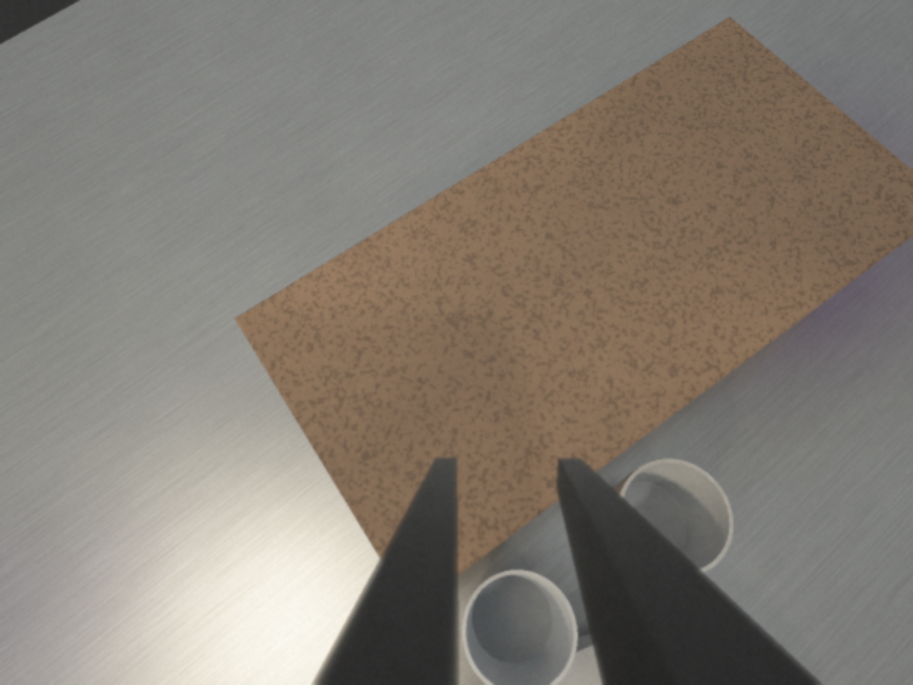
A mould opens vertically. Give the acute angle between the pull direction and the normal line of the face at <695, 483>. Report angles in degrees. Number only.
89
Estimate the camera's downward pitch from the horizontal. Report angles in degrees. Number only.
70
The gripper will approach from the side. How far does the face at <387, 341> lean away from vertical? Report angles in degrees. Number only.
90
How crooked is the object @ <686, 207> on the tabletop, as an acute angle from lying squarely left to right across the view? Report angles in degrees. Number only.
35
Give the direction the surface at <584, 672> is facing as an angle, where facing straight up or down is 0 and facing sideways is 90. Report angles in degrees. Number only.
0
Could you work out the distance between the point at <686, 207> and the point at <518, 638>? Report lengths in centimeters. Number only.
15.8
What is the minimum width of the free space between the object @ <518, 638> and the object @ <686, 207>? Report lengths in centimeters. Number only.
0.6
